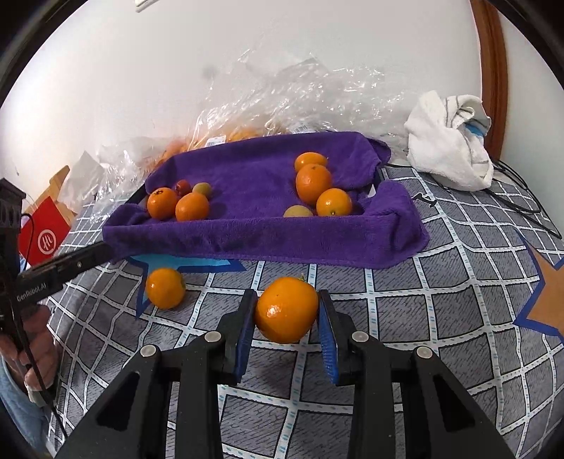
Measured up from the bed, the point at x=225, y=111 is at 9.1 centimeters.
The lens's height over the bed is 12.9 centimeters.
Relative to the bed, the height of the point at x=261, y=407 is 0.0 centimeters.
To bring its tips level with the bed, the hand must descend 1.6 centimeters.
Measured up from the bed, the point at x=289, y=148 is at 2.5 centimeters.
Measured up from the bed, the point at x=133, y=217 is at 2.3 centimeters.
